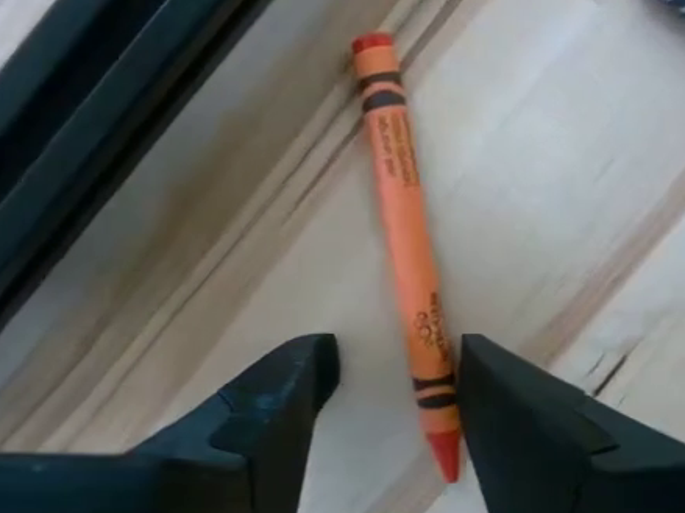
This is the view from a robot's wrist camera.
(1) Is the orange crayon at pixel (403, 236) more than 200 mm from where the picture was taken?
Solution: No
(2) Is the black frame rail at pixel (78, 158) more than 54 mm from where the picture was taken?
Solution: Yes
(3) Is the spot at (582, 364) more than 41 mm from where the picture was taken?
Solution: Yes
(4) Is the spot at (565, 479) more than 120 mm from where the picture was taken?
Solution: No
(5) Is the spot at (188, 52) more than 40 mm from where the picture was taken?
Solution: Yes
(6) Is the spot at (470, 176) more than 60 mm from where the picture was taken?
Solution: Yes
